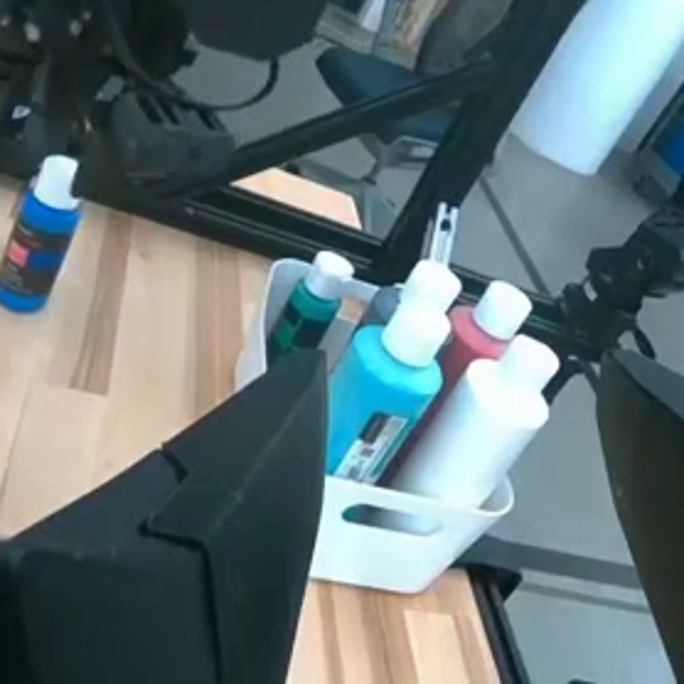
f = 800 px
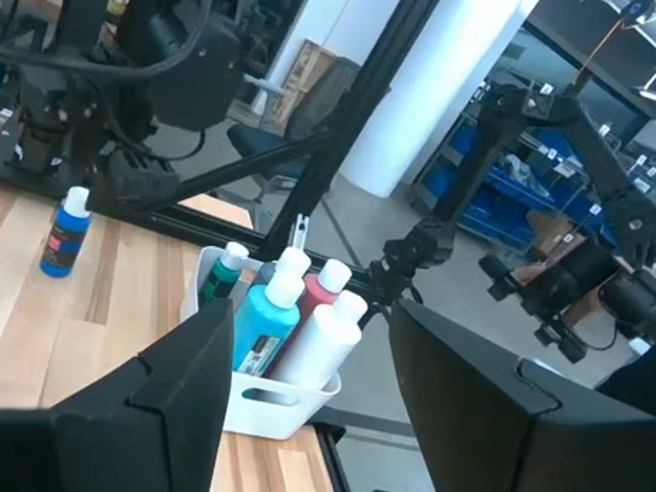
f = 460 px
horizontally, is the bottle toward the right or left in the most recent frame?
Left

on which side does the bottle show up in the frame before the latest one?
Left

